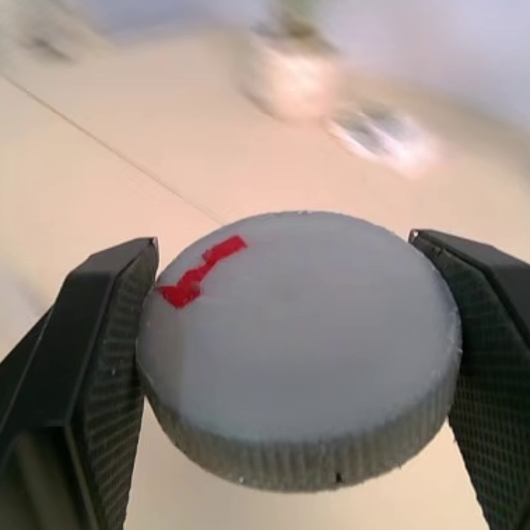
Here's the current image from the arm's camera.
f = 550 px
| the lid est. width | 0.045 m. |
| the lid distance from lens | 0.076 m. |
